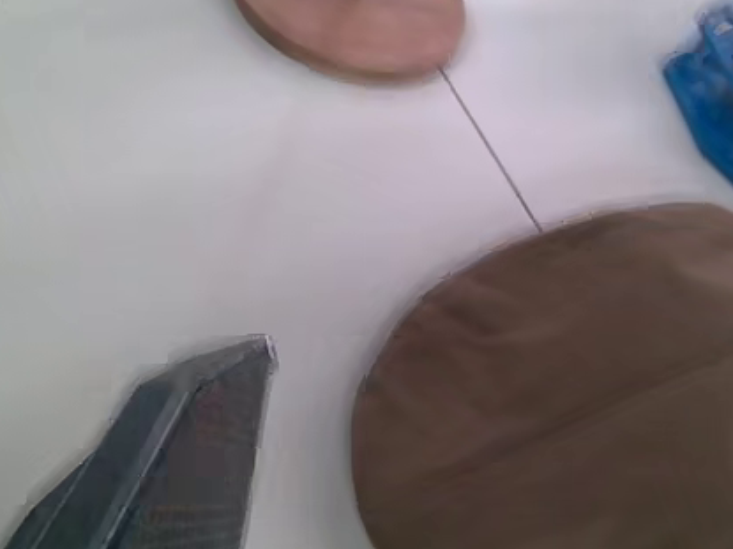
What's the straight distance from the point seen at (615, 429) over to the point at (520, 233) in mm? Straight-line distance, the point seen at (615, 429) to the point at (520, 233): 165 millimeters.
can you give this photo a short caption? round shapes on a white surface
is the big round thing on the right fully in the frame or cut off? cut off by the edge
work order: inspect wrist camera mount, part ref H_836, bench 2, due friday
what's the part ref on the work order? the part ref is H_836.
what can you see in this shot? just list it a large brown round thing, a smaller pinkish-brown round thing, something blue, a thin dark line, a dark gripper finger, a white surface
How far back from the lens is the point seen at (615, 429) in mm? From the viewpoint of this photo, the point seen at (615, 429) is 251 millimeters away.
